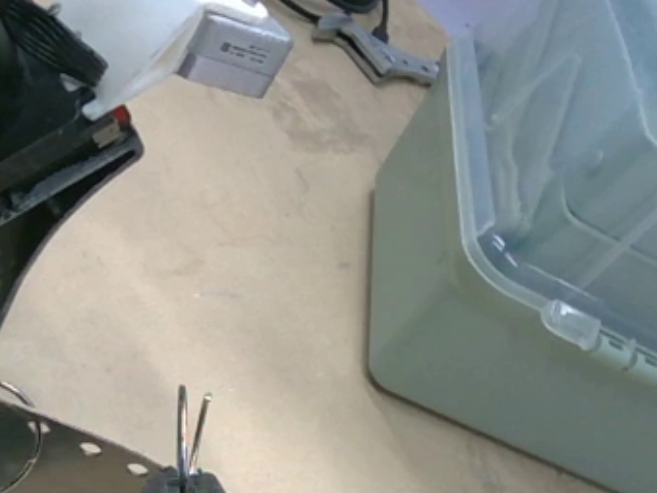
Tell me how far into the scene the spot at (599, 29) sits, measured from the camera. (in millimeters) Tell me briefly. Seen from the camera, the spot at (599, 29) lies at a depth of 405 mm.
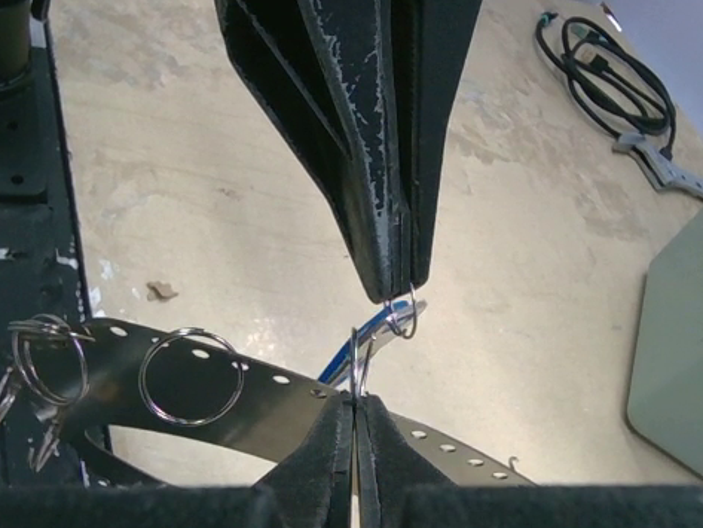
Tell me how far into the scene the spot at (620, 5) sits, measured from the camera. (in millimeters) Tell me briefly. Seen from the camera, the spot at (620, 5) lies at a depth of 896 mm.
